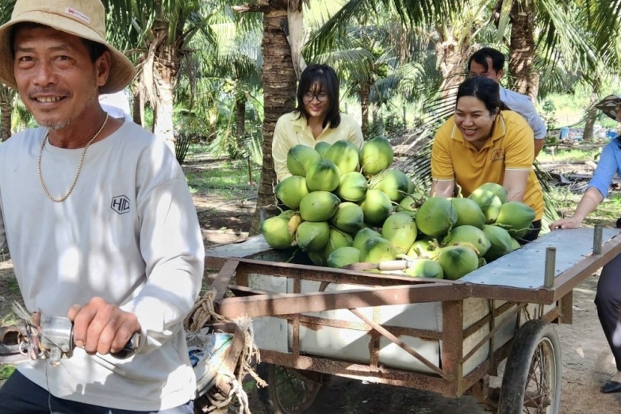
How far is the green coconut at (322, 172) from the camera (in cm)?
369.3
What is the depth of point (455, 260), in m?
3.275
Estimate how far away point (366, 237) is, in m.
3.543
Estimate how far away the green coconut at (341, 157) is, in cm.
388.5
